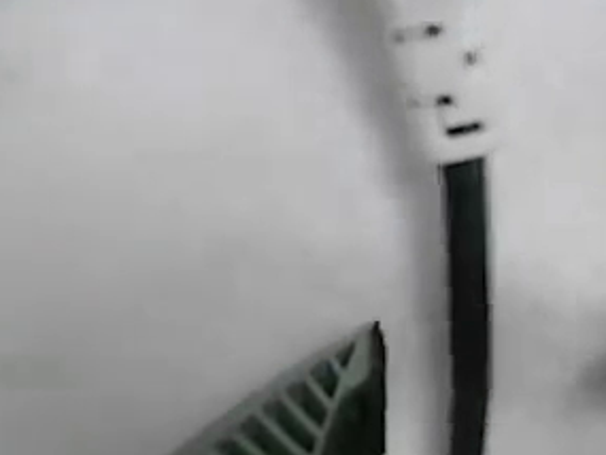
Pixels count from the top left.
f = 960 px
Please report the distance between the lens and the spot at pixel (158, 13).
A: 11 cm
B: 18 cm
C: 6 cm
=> A
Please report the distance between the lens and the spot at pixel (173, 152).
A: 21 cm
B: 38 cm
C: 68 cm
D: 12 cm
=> D
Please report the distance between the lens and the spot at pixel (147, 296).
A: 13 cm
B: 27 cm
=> A
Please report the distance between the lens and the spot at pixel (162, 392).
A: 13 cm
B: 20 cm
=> A
